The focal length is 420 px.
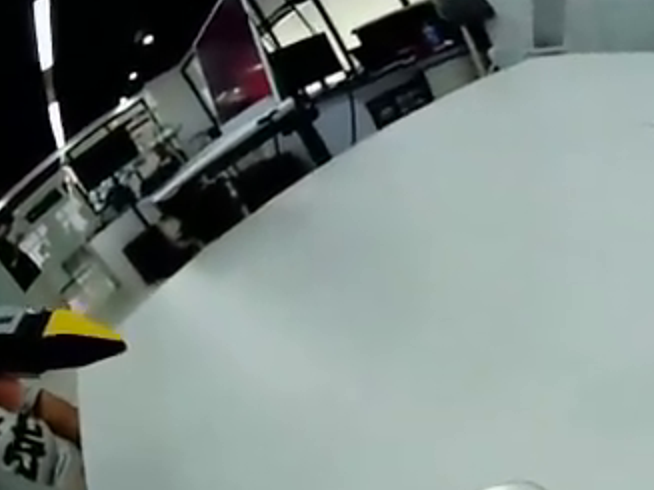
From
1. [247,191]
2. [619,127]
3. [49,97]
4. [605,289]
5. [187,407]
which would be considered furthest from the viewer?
[49,97]

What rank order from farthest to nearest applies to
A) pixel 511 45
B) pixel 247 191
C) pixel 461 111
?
pixel 247 191
pixel 511 45
pixel 461 111

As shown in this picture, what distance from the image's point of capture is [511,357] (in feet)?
0.559

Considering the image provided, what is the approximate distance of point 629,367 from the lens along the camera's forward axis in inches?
5.30

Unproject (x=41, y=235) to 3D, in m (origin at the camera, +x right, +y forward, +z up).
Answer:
(-3.280, 4.137, 0.353)

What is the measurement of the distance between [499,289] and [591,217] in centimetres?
9.2

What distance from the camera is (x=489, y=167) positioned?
1.228 ft

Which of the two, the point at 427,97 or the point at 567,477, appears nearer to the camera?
the point at 567,477

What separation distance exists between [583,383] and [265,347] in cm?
19.6

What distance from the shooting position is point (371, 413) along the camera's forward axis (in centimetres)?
18.0

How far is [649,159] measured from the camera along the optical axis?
0.273 m

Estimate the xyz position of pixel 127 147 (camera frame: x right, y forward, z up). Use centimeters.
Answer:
(-157.2, 309.4, 87.3)

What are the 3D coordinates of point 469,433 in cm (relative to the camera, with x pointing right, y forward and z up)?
(5.6, 14.6, -7.1)

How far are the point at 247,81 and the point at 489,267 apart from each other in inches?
22.89

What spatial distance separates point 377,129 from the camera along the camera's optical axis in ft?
6.601

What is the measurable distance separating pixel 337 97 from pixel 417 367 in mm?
1932

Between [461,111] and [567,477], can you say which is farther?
[461,111]

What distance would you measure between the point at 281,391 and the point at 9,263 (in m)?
4.386

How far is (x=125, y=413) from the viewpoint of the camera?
29.2cm

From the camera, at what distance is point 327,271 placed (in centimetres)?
32.7

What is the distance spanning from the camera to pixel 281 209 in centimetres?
55.6

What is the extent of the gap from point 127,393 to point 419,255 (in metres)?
0.265

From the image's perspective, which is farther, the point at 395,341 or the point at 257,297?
the point at 257,297
